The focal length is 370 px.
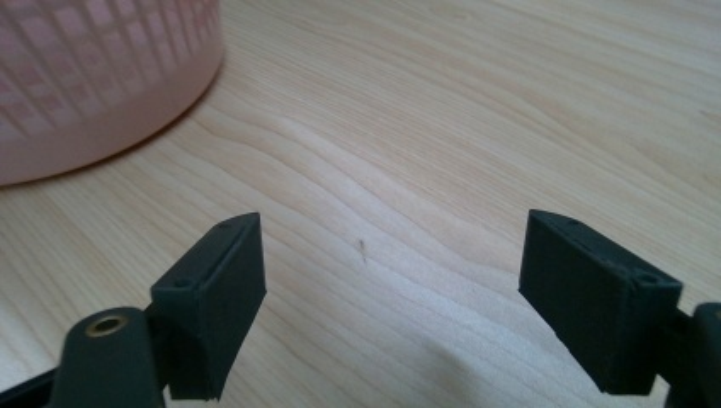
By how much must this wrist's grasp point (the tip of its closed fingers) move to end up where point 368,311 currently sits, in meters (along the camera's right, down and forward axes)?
(-0.006, 0.032, 0.019)

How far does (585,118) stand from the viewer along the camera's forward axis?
0.659 feet

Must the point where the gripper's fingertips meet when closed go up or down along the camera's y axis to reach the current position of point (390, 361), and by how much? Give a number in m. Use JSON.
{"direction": "down", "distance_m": 0.046}

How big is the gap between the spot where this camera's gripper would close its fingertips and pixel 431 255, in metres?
0.041

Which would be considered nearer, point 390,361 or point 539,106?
point 390,361

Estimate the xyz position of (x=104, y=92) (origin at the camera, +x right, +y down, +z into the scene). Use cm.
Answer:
(-9.9, -4.3, 14.2)

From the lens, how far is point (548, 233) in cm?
8.4

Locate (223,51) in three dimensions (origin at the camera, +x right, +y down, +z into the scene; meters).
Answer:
(-0.082, -0.092, 0.222)

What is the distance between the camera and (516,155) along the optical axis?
0.595 feet

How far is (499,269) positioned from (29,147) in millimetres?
186

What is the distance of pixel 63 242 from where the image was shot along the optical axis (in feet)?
0.465

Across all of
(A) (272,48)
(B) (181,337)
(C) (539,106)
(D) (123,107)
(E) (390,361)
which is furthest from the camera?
(A) (272,48)

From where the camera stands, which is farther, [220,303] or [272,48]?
[272,48]

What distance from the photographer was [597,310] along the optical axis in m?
0.070

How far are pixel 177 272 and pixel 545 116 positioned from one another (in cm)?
19.8

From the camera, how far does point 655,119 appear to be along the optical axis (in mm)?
203

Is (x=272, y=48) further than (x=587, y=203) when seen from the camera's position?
Yes

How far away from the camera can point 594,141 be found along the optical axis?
19.0 centimetres

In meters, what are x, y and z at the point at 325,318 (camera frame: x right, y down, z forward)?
(-0.012, 0.040, 0.129)

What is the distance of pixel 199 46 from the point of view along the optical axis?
173mm

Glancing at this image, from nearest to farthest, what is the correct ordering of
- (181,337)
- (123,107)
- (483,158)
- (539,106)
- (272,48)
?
1. (181,337)
2. (123,107)
3. (483,158)
4. (539,106)
5. (272,48)

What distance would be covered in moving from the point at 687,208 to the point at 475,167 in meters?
0.097

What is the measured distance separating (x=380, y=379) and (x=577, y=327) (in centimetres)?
6.5

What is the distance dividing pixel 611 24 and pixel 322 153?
0.794ft

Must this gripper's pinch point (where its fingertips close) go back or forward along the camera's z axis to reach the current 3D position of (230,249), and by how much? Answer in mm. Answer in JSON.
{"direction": "back", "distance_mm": 35}

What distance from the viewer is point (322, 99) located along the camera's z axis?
200mm

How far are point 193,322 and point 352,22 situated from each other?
0.774 feet
